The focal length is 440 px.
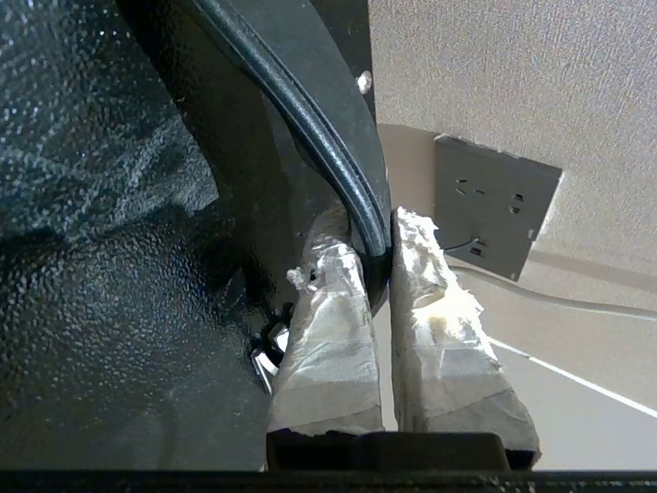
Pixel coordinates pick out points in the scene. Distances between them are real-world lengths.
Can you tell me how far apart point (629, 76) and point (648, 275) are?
0.182m

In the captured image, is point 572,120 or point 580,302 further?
point 580,302

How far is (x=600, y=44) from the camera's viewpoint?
207mm

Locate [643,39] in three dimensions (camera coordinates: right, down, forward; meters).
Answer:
(0.143, -0.094, 0.196)

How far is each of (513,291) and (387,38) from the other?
0.891 ft

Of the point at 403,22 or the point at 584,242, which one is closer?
the point at 403,22

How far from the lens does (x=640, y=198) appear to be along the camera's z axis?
273 millimetres

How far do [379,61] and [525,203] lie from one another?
0.494ft

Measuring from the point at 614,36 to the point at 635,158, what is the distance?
8.1 cm

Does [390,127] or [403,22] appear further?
[390,127]

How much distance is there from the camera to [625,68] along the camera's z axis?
211 millimetres

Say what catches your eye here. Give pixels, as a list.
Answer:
- case (67, 274)

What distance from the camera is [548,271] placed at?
38.4 cm

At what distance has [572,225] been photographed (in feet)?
1.062

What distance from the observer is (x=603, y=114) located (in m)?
0.237

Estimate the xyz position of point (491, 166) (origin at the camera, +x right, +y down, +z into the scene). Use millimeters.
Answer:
(115, -57, 309)

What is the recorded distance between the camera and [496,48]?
235mm

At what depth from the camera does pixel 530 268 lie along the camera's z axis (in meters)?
0.392
